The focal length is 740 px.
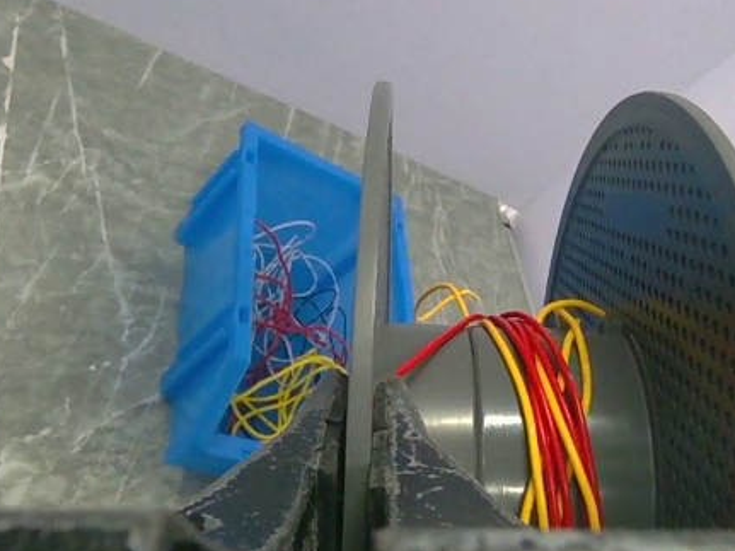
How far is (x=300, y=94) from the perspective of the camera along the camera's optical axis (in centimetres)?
79.0

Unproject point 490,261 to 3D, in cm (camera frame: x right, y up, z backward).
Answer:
(15.1, 1.6, -89.8)

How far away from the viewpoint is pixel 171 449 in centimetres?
47.2

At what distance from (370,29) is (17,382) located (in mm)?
467

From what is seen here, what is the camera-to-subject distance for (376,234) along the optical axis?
0.390 feet

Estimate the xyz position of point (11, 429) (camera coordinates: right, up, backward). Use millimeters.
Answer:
(-213, -92, -444)

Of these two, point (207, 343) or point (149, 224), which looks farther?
point (149, 224)

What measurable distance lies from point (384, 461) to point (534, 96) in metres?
0.805

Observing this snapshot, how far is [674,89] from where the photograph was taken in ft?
2.845

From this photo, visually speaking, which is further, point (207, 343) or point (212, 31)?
point (212, 31)

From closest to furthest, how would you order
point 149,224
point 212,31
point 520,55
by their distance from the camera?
point 149,224, point 212,31, point 520,55

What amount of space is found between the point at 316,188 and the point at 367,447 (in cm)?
50.2

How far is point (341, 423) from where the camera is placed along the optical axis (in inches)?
4.62

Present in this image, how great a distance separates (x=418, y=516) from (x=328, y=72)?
73.3cm

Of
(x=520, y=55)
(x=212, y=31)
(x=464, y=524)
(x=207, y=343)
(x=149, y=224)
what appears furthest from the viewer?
(x=520, y=55)

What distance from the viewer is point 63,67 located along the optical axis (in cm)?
62.3

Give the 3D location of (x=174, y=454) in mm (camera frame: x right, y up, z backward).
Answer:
(-120, -112, -462)

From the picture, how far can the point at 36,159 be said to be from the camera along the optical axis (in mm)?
557

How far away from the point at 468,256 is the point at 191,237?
383 mm

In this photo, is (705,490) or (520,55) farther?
(520,55)

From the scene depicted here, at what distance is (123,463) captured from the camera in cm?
47.7

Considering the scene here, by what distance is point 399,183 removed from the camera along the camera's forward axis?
86.0 centimetres

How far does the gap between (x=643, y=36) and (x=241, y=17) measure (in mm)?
426
